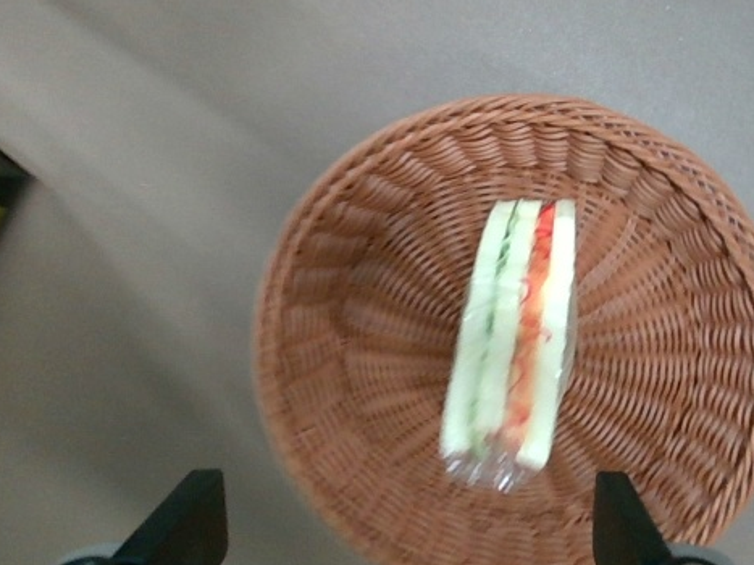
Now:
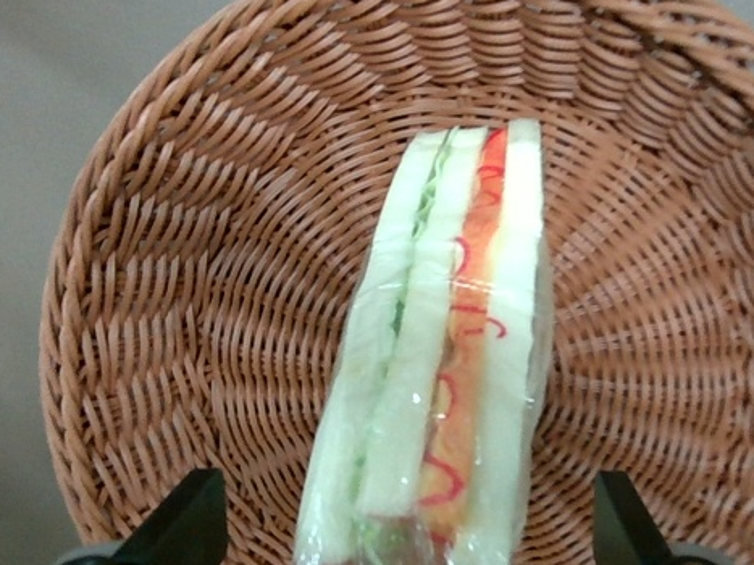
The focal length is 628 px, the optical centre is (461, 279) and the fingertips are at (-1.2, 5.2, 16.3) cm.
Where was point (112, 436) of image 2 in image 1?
[294, 379]
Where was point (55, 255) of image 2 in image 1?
[270, 266]
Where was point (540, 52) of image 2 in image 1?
[578, 158]
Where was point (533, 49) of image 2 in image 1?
[574, 156]
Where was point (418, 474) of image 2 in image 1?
[503, 411]
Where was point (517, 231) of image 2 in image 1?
[559, 278]
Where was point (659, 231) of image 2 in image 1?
[646, 271]
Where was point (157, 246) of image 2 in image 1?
[325, 262]
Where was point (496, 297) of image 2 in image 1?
[545, 317]
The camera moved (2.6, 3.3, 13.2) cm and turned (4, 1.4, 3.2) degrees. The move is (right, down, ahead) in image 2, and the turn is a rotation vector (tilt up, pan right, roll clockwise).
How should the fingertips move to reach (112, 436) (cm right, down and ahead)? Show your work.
In image 1: (294, 379)
Lens distortion: small
With the camera's turn undone = (294, 379) rotated by (-4, -1.4, -3.2) degrees = (282, 435)
Shift in x = 282 − 112 = 170 px
Pixels from centre = 282 − 461 = -179 px
Depth = (focal length × move right − pixels from centre × move ahead) ÷ shift = (628 × 2.6 − (-179) × 13.2) ÷ 170 = (1632.8 − (-2362.8)) ÷ 170 = 3995.6 ÷ 170 = 23.5 cm
Right of the camera = (x − centre x) × depth ÷ focal length = (112 − 461) × 23.5 ÷ 628 = -13.1 cm
Down from the camera = (y − centre y) × depth ÷ focal length = (436 − 279) × 23.5 ÷ 628 = 5.9 cm
From the fingertips = (right, down, depth) − fingertips = (-13.1, 5.9, 23.5) − (-1.2, 5.2, 16.3) = (-11.9, 0.7, 7.2) cm
Would the fingertips close on that exact spot? no
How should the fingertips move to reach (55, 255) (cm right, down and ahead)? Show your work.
In image 1: (270, 266)
Lens distortion: small
With the camera's turn undone = (270, 266) rotated by (-4, -1.4, -3.2) degrees = (254, 321)
Shift in x = 254 − 55 = 199 px
Pixels from centre = 254 − 461 = -207 px
Depth = (focal length × move right − pixels from centre × move ahead) ÷ shift = (628 × 2.6 − (-207) × 13.2) ÷ 199 = (1632.8 − (-2732.4)) ÷ 199 = 4365.2 ÷ 199 = 21.9 cm
Right of the camera = (x − centre x) × depth ÷ focal length = (55 − 461) × 21.9 ÷ 628 = -14.2 cm
Down from the camera = (y − centre y) × depth ÷ focal length = (255 − 279) × 21.9 ÷ 628 = -0.8 cm
From the fingertips = (right, down, depth) − fingertips = (-14.2, -0.8, 21.9) − (-1.2, 5.2, 16.3) = (-13.0, -6.0, 5.6) cm
Would the fingertips close on that exact spot? no
